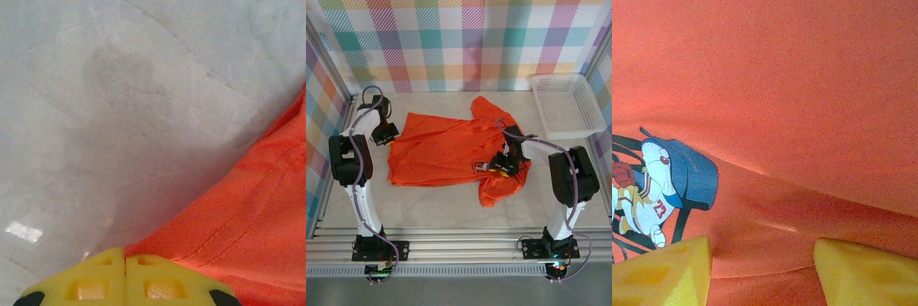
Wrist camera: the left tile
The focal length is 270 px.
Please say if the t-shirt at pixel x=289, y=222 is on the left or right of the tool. right
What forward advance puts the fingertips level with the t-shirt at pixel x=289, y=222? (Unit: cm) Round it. 3
